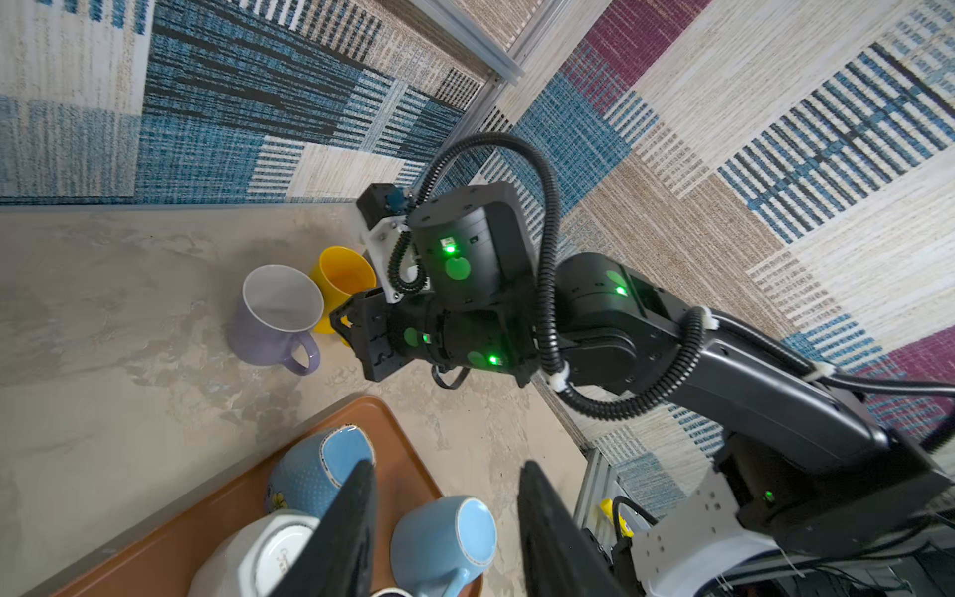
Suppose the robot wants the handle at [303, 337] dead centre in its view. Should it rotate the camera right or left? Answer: Left.
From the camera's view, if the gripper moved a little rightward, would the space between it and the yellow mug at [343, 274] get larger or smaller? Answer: Larger.
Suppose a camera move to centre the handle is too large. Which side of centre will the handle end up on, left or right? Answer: Right.
